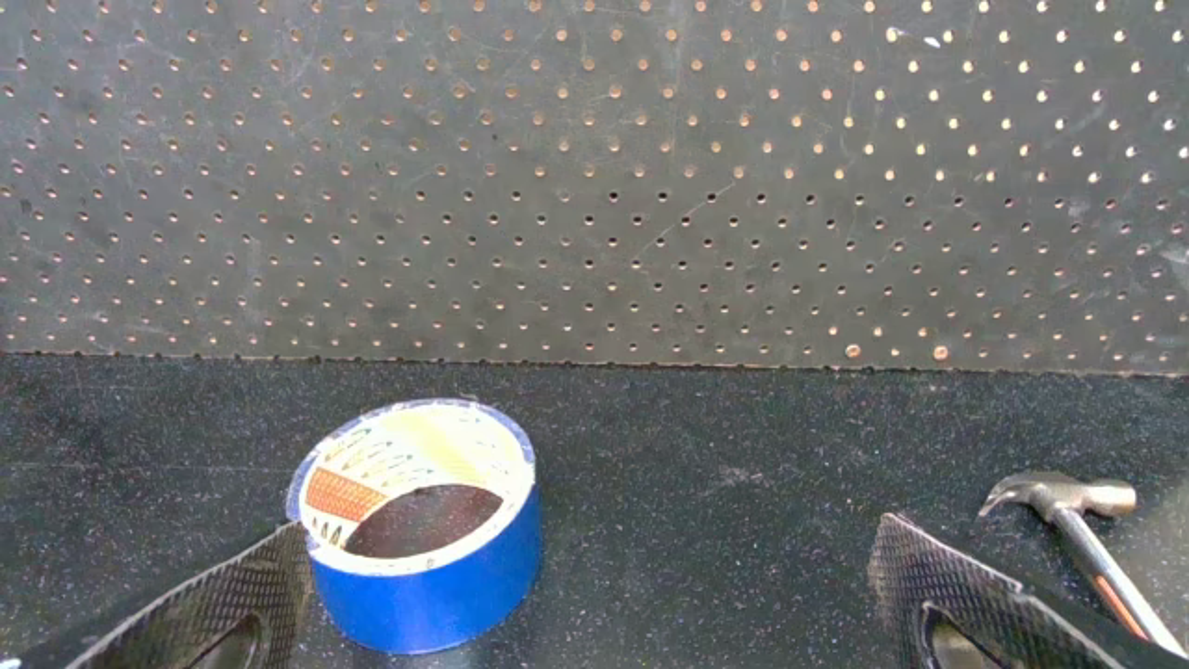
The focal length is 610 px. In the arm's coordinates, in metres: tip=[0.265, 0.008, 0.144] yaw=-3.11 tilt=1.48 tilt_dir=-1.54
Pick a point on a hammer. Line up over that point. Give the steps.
Hammer: pixel (1076, 530)
Spot straight below the gripper: below the image
Error right in the image ≈ 0.196 m
Error up in the image ≈ 0.101 m
Image right, in the arm's axes = (cos(yaw), sin(yaw)) = (cos(-3.11), sin(-3.11)) = (-1.000, -0.032)
Image up, in the arm's axes = (-sin(yaw), cos(yaw)) = (0.032, -1.000)
Move = error right * image right + error up * image up = 0.196 * (-1.000, -0.032) + 0.101 * (0.032, -1.000) = (-0.193, -0.107) m
New position = tip + move = (0.265, 0.008) + (-0.193, -0.107) = (0.072, -0.099) m
Distance to move = sqrt((-0.193)^2 + (-0.107)^2) = 0.221 m
Lined up before moving (within 0.02 m)? 0.221 >= 0.02, so no
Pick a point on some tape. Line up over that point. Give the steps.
Tape: pixel (418, 521)
Spot straight below the gripper: below the image
Error right in the image ≈ -0.080 m
Error up in the image ≈ 0.115 m
Image right, in the arm's axes = (cos(yaw), sin(yaw)) = (cos(-3.11), sin(-3.11)) = (-1.000, -0.032)
Image up, in the arm's axes = (-sin(yaw), cos(yaw)) = (0.032, -1.000)
Move = error right * image right + error up * image up = -0.080 * (-1.000, -0.032) + 0.115 * (0.032, -1.000) = (0.084, -0.112) m
New position = tip + move = (0.265, 0.008) + (0.084, -0.112) = (0.349, -0.104) m
Distance to move = sqrt(0.084^2 + (-0.112)^2) = 0.140 m
Lined up before moving (within 0.02 m)? 0.140 >= 0.02, so no
